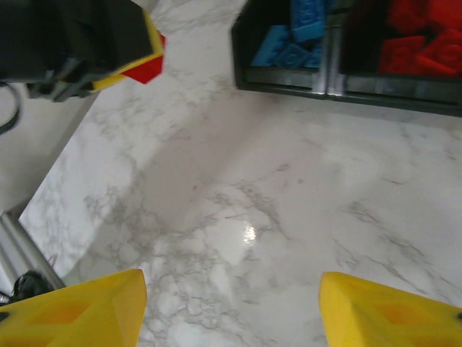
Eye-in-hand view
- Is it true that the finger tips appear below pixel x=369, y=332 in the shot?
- no
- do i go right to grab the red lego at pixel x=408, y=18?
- yes
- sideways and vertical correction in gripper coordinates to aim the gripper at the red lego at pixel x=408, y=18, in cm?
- right by 16.6 centimeters, up by 9.6 centimeters
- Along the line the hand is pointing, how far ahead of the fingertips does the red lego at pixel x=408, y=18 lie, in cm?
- 23.9 centimeters
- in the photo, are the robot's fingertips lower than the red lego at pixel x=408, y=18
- yes
